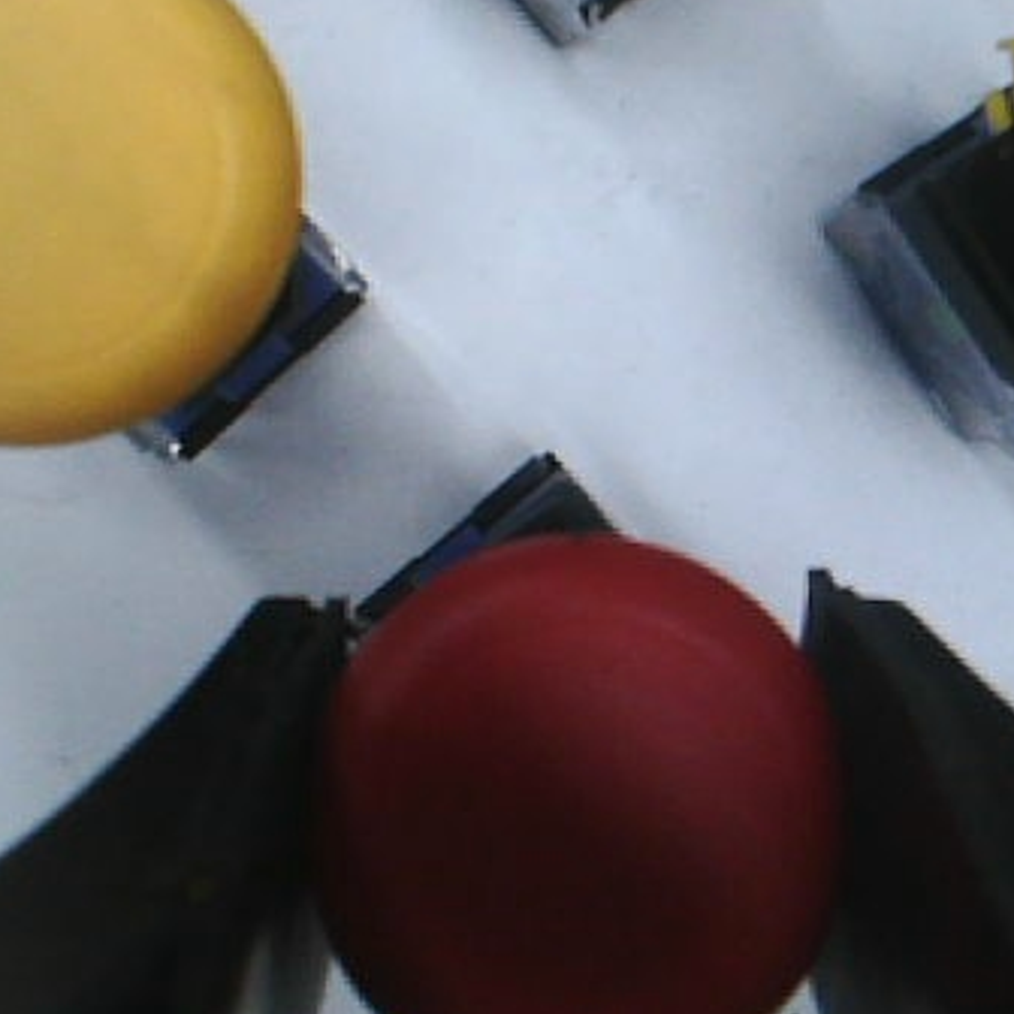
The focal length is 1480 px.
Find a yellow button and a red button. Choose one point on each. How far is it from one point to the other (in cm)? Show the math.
Yellow button: pixel (16, 167), depth: about 10.1 cm
Red button: pixel (580, 825), depth: about 10.1 cm
Offset across the image: about 5.9 cm
Depth offset = 10.1 - 10.1 = 0.0 cm
Total distance = sqrt(offset across the image^2 + depth offset^2) = sqrt(5.9^2 + 0.0^2) = 5.9 cm
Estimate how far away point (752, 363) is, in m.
0.182
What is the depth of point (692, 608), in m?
0.106
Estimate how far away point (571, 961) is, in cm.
10.0
